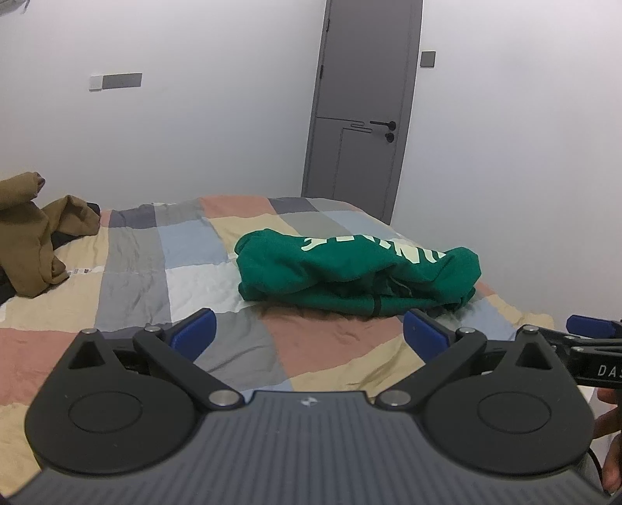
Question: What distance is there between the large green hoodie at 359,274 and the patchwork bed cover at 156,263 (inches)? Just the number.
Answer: 18.4

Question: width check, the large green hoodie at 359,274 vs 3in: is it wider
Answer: Yes.

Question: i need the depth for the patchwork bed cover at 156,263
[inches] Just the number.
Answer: 24.8

